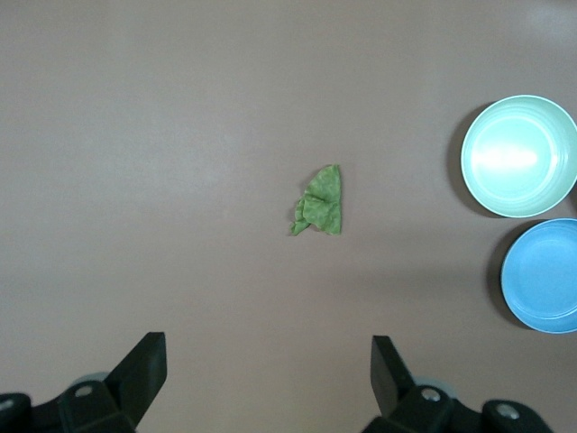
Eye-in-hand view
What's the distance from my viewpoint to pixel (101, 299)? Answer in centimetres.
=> Around 61.3 centimetres
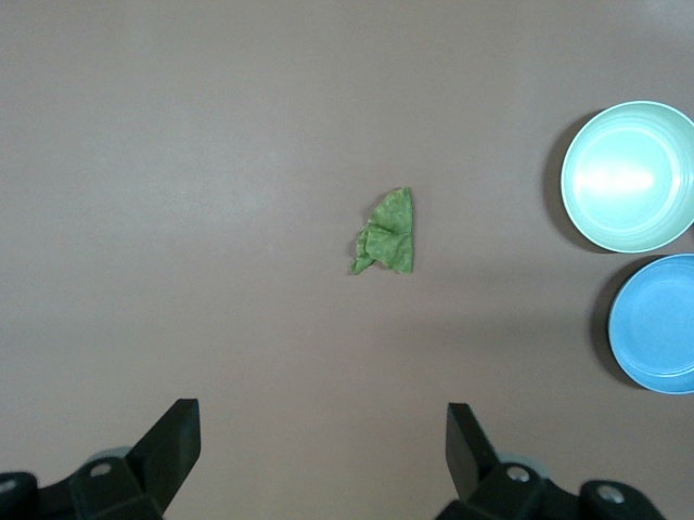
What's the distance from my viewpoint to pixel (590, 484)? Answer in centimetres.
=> Around 9.9 centimetres
